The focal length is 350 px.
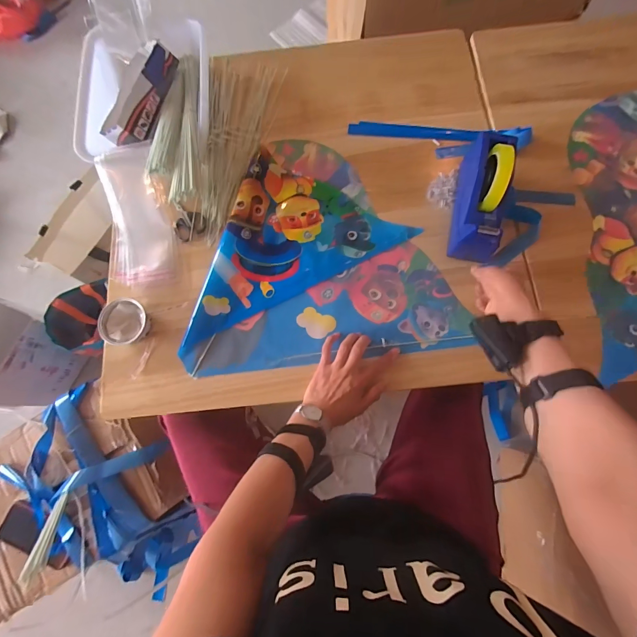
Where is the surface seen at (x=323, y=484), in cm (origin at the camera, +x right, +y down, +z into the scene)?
(1.7, 51.4, 107.0)

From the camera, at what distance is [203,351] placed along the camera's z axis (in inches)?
24.48

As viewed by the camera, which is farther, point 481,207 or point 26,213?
point 26,213

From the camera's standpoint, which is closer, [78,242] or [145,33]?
[145,33]

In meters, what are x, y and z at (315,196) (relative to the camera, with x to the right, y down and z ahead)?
(-0.006, -0.246, 0.699)

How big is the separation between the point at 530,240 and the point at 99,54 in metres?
0.958

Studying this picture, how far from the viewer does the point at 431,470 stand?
0.596 metres

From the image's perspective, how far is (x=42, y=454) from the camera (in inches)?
31.16

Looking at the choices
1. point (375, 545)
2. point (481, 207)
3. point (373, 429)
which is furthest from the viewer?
point (373, 429)

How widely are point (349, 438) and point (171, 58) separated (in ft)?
3.514

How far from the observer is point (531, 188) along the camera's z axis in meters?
0.702

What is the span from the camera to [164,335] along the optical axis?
647mm

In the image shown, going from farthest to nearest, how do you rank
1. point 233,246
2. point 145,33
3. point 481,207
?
point 145,33 > point 233,246 > point 481,207

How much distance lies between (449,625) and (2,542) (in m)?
1.001

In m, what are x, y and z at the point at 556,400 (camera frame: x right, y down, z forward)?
(0.255, 0.088, 0.370)

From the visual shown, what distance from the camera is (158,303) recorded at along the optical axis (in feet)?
2.170

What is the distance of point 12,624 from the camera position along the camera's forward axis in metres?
0.967

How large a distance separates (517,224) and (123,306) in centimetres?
74.6

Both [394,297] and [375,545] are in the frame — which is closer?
[375,545]

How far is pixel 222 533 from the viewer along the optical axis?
0.343 metres

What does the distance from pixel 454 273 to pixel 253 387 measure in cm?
43.7

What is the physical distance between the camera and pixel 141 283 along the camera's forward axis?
0.672 metres

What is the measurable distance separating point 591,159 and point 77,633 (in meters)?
1.789
